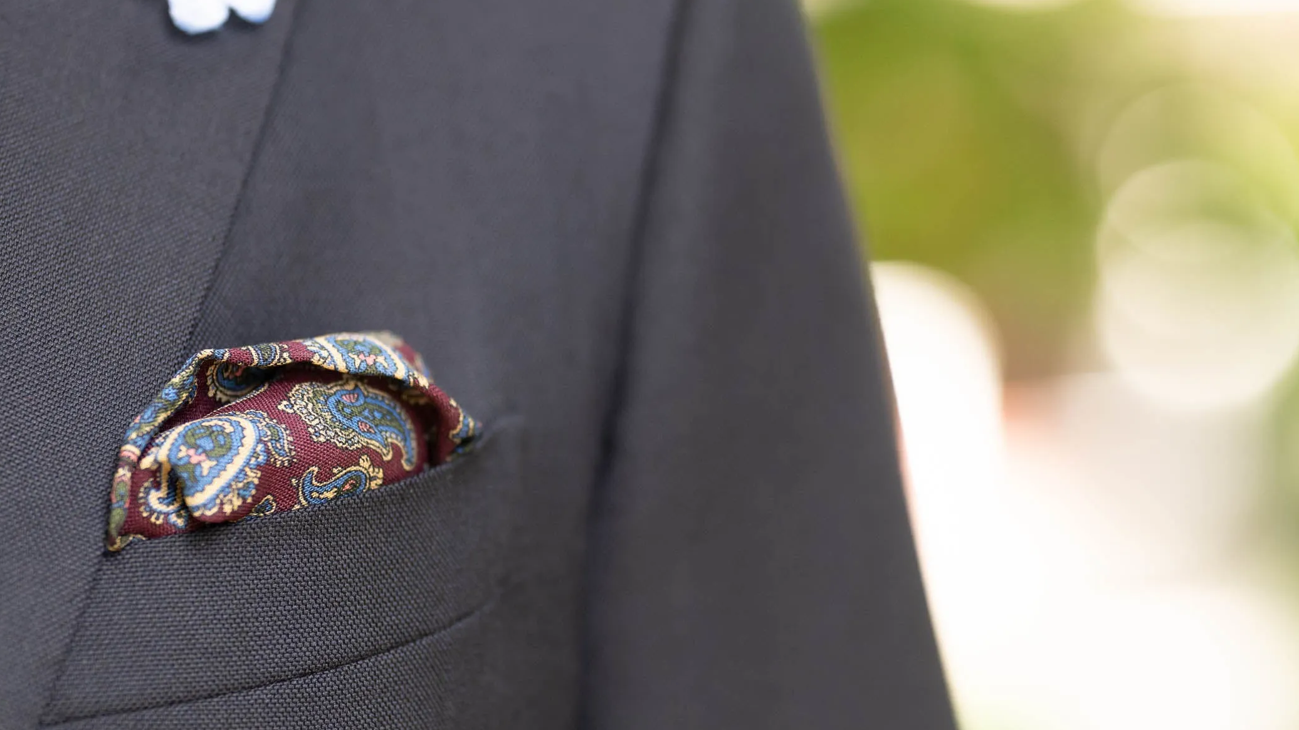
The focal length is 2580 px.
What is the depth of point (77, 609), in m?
0.54
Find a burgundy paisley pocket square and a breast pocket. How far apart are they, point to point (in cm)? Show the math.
Burgundy paisley pocket square: pixel (279, 432), depth ≈ 55.4 cm
Breast pocket: pixel (294, 588), depth ≈ 55.8 cm
Gap across the image ≈ 3.4 cm
Depth gap = 55.8 - 55.4 = 0.4 cm
Distance = sqrt(gap across the image^2 + depth gap^2) = sqrt(3.4^2 + 0.4^2) = 3.4 cm
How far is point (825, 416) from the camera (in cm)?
67.2
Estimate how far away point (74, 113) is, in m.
0.57
